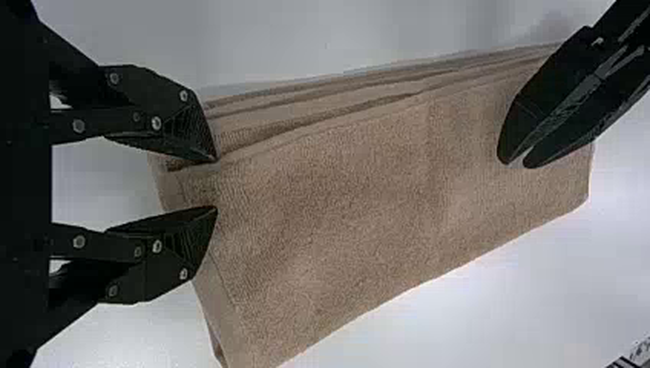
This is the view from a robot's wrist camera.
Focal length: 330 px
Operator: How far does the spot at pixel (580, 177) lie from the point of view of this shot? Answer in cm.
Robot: Somewhere near 35.3 centimetres.
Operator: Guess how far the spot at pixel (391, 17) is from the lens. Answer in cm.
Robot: The spot at pixel (391, 17) sits about 24.2 centimetres away.
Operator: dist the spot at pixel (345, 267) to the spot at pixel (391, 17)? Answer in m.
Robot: About 0.190 metres, straight-line.
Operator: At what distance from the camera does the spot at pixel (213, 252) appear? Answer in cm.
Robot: Looks like 20.9 centimetres.
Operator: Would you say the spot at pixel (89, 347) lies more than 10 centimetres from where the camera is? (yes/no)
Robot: yes
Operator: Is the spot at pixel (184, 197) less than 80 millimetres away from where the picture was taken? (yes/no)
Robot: no
